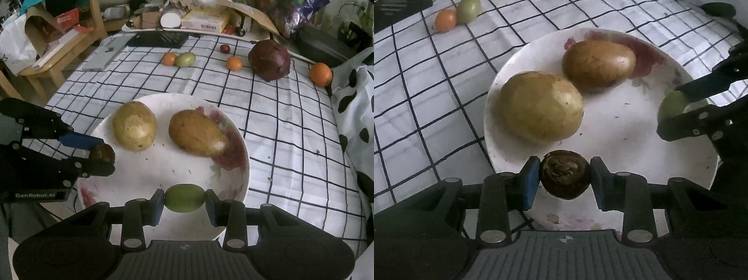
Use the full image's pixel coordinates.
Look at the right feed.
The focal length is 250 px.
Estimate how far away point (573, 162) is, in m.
0.143
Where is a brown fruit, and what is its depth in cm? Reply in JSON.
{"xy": [565, 177], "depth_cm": 13.8}
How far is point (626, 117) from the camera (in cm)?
22.3
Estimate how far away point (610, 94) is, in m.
0.235
